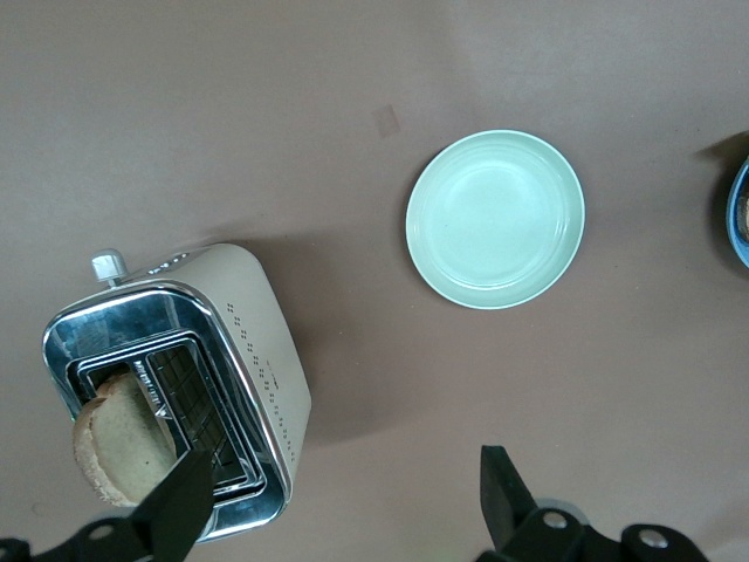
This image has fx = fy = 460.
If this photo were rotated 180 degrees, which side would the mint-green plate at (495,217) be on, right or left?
left
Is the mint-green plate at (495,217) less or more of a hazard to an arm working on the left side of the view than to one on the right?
less
